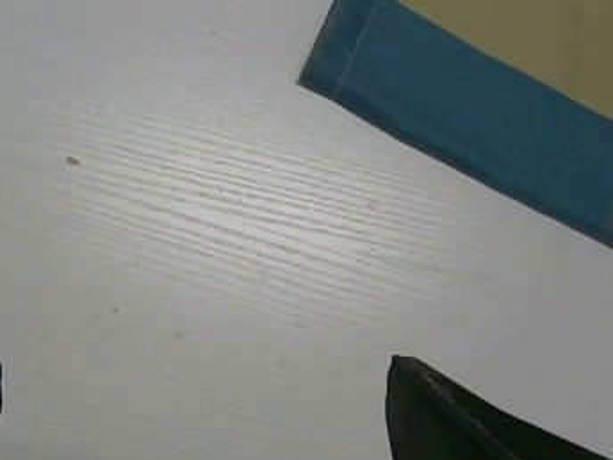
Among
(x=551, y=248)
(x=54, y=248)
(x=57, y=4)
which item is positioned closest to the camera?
(x=54, y=248)

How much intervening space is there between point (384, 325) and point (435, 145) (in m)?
0.101

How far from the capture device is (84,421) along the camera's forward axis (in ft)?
1.080

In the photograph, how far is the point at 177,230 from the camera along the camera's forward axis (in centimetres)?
35.5

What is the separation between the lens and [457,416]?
0.351ft

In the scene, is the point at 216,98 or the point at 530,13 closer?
the point at 216,98

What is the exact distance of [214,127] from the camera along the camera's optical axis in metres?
0.369

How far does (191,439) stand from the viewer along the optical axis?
1.113ft

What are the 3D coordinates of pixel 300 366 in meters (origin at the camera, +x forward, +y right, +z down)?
(0.357, -0.003, 0.070)

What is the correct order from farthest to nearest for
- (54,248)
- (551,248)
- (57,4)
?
(551,248), (57,4), (54,248)

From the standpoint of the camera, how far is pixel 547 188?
1.311 feet

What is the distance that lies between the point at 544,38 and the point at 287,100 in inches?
5.85

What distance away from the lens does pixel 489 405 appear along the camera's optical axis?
113 mm

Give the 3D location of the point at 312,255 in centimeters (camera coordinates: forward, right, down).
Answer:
(36.8, 0.3, 1.4)

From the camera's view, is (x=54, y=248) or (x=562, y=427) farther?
(x=562, y=427)

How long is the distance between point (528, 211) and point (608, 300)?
2.56 inches

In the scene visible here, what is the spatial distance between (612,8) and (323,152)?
0.612 ft

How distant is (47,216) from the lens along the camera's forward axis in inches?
13.48

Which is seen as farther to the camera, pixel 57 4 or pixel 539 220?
pixel 539 220

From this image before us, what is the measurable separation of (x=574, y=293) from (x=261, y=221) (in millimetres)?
174

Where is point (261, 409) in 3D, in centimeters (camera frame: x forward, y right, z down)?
(34.9, -2.3, 9.1)

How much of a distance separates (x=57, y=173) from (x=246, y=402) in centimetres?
15.1

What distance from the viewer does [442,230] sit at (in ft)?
1.266
